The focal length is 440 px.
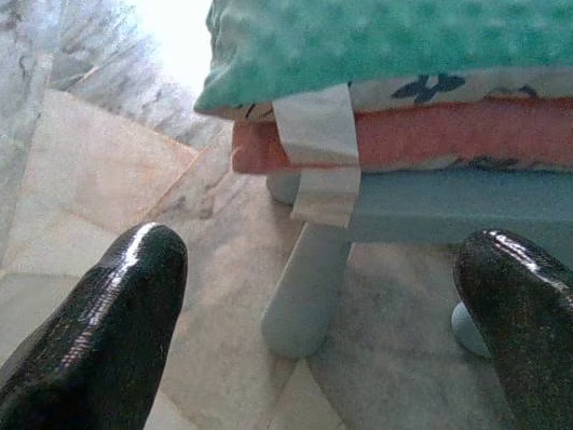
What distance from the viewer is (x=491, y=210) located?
35.4 centimetres

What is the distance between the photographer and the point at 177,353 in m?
0.56

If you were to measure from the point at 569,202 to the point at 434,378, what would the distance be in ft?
1.01

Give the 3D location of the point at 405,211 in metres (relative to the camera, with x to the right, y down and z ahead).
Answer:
(0.094, -0.003, 0.344)

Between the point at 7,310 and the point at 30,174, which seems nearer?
the point at 7,310

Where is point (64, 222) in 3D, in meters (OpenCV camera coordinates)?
(-0.341, 0.011, 0.676)

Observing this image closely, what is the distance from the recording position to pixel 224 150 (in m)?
0.78

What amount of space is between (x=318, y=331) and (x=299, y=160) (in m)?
0.31

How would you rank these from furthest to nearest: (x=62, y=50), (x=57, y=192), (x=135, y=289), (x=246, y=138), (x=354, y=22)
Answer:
(x=62, y=50) → (x=57, y=192) → (x=246, y=138) → (x=354, y=22) → (x=135, y=289)

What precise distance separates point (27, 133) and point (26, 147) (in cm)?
3.5

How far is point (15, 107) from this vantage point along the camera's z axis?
817 mm

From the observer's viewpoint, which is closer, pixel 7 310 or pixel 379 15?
pixel 379 15

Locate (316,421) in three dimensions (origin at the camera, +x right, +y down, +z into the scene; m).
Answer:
(0.037, 0.251, 0.525)

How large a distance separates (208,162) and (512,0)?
22.90 inches

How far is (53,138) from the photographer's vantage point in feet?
2.55

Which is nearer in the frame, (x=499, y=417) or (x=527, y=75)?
(x=527, y=75)

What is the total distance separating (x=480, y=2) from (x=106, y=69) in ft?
2.73

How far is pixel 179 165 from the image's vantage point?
29.77 inches

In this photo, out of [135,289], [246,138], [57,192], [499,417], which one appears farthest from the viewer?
[57,192]

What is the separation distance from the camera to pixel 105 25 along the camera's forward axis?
99.9 centimetres

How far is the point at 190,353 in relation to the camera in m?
0.56

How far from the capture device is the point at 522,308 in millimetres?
78

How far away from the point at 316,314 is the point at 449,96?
0.30m
